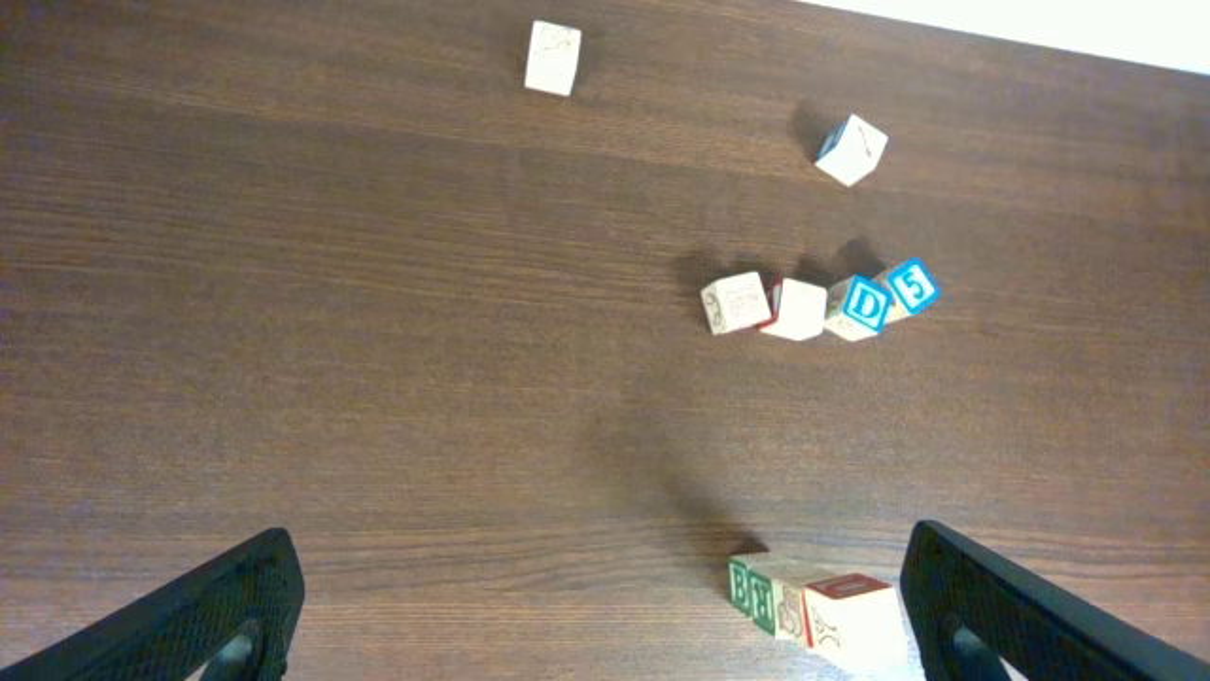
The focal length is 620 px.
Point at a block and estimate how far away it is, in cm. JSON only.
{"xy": [855, 144], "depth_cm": 41.6}
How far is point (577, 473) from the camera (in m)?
0.372
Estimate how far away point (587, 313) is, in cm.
39.1
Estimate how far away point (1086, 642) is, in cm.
6.1
